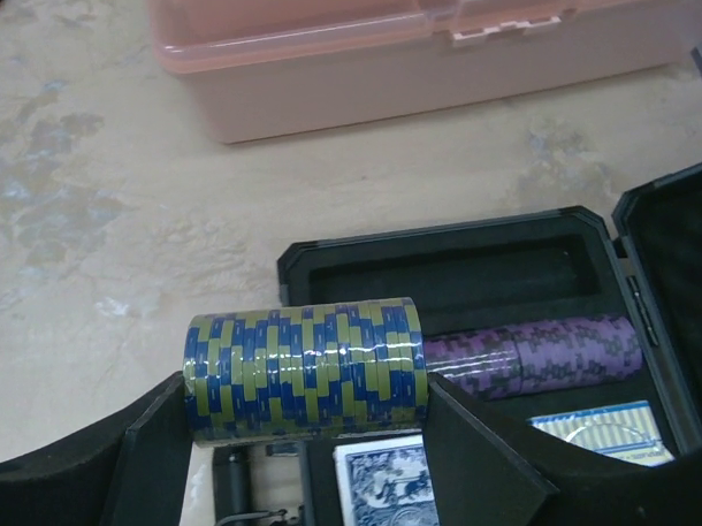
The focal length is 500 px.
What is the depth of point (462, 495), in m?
0.101
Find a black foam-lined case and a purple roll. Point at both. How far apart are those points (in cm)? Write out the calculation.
Black foam-lined case: pixel (693, 273), depth ~ 29.1 cm
Purple roll: pixel (543, 356), depth ~ 26.8 cm
Difference across the image ~ 10.9 cm
Depth difference = 29.1 - 26.8 = 2.3 cm
Distance = sqrt(difference across the image**2 + depth difference**2) = sqrt(10.9**2 + 2.3**2) = 11.1 cm
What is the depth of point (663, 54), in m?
0.393
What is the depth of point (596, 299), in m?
0.296
